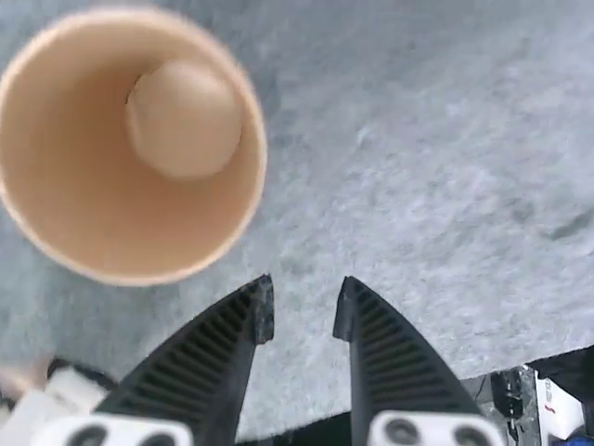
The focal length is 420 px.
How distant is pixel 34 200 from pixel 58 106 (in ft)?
0.104

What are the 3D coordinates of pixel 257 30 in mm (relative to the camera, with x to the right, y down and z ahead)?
(-22, -85, 186)

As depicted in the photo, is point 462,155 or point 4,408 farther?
point 4,408

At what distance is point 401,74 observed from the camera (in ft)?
0.645

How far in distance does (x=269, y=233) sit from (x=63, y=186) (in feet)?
0.337

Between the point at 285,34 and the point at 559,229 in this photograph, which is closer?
the point at 285,34

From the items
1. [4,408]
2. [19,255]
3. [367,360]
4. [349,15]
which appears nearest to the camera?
[367,360]

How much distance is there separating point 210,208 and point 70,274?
105mm

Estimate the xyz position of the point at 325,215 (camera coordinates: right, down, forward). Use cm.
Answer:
(1.0, -0.4, 21.8)

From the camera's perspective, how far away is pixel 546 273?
9.44 inches

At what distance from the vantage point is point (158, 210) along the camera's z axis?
0.170 metres

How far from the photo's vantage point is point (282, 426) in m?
0.263

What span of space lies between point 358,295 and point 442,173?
11.7 cm

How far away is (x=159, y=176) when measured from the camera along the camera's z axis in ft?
0.654

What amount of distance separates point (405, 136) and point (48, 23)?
0.167m

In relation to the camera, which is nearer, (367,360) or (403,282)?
(367,360)

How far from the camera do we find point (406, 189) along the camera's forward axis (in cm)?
21.6

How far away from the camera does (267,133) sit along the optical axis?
0.660ft

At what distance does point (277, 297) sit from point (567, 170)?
16.8 cm

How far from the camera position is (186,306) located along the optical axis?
229mm

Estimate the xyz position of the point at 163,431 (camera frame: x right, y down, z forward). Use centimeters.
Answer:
(-2.5, 3.7, 7.4)

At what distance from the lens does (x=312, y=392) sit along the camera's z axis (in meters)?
0.256

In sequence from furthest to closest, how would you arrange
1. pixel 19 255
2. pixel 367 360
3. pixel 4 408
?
pixel 4 408 → pixel 19 255 → pixel 367 360
